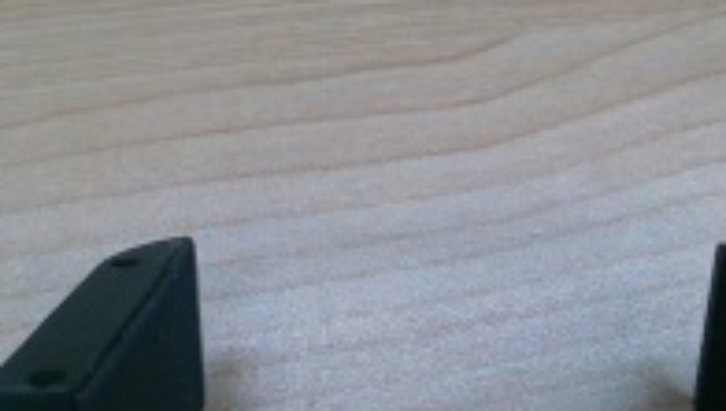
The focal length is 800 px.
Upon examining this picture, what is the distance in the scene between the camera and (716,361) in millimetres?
91

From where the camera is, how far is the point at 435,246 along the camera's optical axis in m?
0.120

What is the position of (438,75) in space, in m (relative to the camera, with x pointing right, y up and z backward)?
(0.013, 0.022, -0.137)

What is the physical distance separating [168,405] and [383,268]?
44mm

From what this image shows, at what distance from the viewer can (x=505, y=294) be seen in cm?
11.6

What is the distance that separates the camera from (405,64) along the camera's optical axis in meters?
0.138

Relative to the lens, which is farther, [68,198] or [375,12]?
[375,12]

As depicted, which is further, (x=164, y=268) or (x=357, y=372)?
(x=357, y=372)

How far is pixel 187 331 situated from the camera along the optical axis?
8.8 centimetres

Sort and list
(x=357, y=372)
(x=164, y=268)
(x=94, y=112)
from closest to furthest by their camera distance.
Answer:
(x=164, y=268), (x=357, y=372), (x=94, y=112)

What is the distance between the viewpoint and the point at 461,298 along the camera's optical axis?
116 mm

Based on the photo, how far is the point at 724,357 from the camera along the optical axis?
3.44 inches

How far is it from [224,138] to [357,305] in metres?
0.036

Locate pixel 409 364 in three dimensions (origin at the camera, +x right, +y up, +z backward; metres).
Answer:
(0.006, -0.022, -0.110)

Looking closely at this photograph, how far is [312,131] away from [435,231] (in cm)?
2.6

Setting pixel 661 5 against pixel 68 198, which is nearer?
pixel 68 198

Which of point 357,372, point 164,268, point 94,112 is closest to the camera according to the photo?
point 164,268

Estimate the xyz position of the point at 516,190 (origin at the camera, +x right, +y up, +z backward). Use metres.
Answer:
(0.024, 0.002, -0.125)

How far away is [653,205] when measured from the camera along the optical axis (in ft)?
0.408

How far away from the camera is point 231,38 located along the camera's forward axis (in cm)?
14.1

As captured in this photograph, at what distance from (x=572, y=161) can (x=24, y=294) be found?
8.6 centimetres

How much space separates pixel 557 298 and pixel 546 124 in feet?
0.103

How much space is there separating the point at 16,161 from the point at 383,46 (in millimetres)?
63
